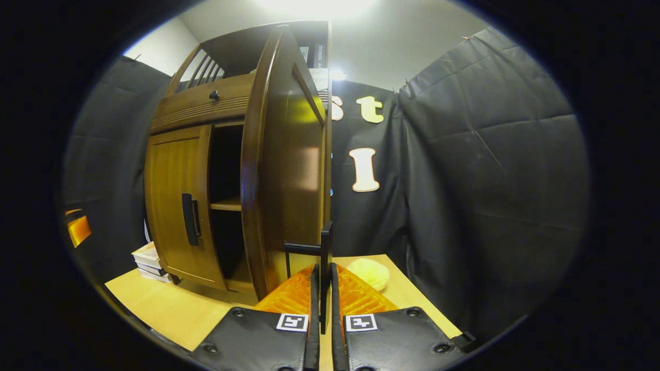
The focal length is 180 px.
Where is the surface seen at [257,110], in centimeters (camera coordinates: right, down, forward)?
(-4.8, -5.8, 10.2)

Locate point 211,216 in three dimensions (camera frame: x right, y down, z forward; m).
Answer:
(-0.268, 0.079, 0.333)

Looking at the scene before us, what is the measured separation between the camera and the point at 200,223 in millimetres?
311

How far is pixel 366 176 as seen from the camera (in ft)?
3.612

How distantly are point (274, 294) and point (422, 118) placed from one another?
1.186m

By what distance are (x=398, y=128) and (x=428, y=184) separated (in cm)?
53.2

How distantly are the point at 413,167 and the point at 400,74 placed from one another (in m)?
0.996

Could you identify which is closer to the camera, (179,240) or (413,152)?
(179,240)

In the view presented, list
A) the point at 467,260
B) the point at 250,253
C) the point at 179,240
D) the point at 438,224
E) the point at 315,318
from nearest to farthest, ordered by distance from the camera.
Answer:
the point at 315,318 < the point at 250,253 < the point at 179,240 < the point at 467,260 < the point at 438,224

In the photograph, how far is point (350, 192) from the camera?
3.551 ft

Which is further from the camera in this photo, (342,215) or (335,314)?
(342,215)

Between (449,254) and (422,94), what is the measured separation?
107.7 cm

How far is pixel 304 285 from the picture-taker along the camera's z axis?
9.9 centimetres

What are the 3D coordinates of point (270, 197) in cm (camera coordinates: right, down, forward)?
(-4.3, 1.0, 12.3)

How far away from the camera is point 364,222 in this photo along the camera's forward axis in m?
1.090

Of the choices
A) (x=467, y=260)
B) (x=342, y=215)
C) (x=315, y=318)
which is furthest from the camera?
(x=342, y=215)

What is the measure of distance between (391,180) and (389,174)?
1.95 inches

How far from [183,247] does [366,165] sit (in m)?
1.047

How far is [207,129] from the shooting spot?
0.308 meters

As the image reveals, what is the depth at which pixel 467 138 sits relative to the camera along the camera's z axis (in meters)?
0.608

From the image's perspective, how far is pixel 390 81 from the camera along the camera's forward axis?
3.965 ft

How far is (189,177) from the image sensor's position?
299 mm

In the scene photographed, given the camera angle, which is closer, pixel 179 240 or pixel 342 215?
pixel 179 240
